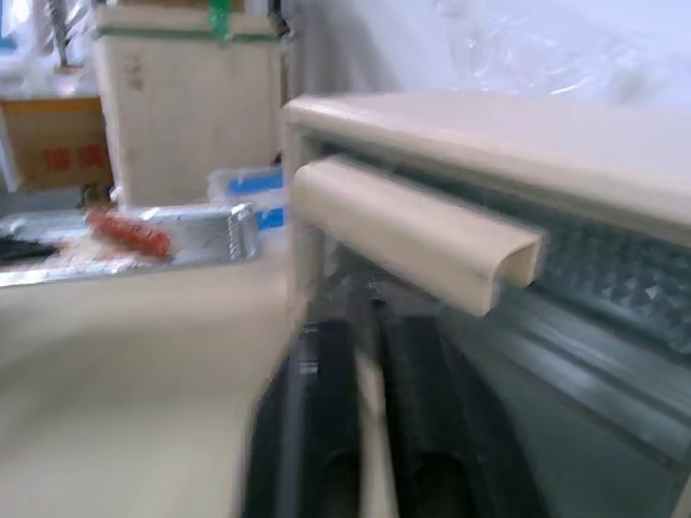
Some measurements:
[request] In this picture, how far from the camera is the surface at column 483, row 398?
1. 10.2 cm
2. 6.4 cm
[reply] 2
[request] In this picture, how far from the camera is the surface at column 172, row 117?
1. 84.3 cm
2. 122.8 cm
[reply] 1
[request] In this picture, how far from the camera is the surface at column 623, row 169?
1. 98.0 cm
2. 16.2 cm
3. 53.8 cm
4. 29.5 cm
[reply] 2
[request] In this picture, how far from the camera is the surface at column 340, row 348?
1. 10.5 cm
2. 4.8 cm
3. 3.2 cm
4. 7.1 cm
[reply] 4
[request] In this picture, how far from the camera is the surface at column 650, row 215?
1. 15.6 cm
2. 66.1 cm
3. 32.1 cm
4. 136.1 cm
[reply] 1
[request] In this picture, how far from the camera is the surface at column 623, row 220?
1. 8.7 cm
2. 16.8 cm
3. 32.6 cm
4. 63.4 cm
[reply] 2
